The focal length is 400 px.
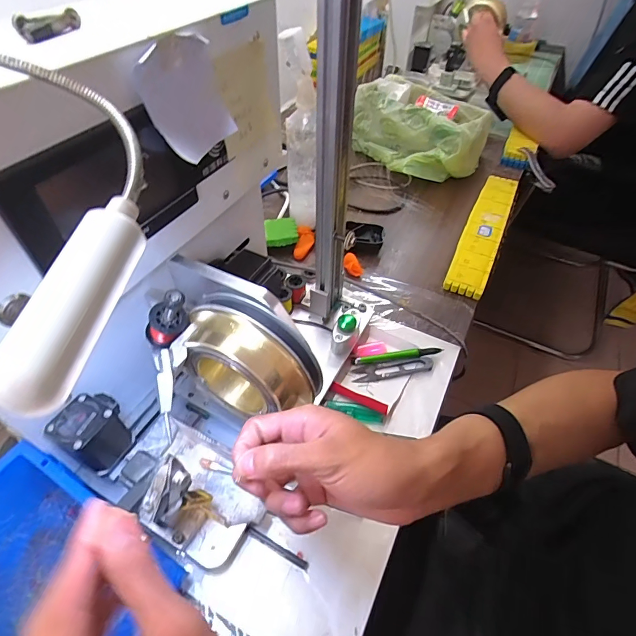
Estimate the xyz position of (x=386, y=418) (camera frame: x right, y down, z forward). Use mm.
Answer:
(77, 113, 445)

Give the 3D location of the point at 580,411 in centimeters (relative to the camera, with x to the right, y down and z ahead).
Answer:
(21.4, 7.6, 32.2)

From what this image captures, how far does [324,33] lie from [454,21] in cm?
73.0

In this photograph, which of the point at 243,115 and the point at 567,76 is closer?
the point at 243,115

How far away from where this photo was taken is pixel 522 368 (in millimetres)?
1248

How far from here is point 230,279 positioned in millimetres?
297

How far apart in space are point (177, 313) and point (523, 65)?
112.5 cm

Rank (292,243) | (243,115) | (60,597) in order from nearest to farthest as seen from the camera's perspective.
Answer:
(60,597) → (243,115) → (292,243)

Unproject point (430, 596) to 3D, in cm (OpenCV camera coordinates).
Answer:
(11.9, 29.5, 41.9)

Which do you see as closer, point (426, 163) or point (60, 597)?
point (60, 597)

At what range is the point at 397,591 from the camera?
425mm

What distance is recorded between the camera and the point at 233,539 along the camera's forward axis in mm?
348

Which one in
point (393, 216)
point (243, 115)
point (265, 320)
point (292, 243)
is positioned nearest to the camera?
point (265, 320)

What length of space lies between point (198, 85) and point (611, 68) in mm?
774

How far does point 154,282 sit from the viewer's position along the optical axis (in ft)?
1.27

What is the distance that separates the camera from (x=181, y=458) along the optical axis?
15.44 inches

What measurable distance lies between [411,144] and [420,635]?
0.73 m

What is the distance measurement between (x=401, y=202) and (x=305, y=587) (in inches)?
23.27

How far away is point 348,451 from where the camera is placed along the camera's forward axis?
23.6cm

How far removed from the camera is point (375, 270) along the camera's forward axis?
0.61 m

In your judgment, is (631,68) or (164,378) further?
(631,68)

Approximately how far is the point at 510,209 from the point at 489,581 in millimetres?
559

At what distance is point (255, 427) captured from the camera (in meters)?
0.27
